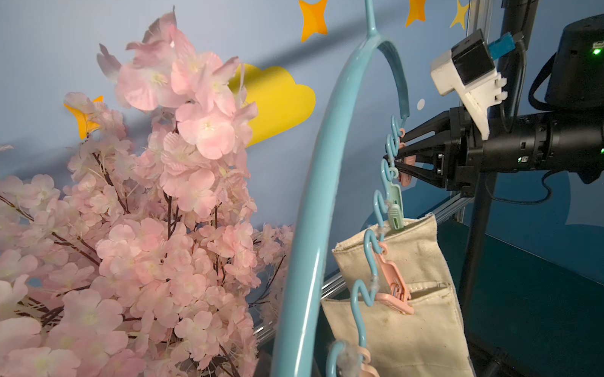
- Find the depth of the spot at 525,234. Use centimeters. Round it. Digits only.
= 75
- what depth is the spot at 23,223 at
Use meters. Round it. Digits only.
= 0.25
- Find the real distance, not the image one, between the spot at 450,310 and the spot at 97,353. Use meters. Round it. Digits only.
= 0.29
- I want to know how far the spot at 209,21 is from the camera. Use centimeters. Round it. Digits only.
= 39
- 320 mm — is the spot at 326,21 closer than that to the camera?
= no
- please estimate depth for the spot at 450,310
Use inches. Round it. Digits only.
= 9
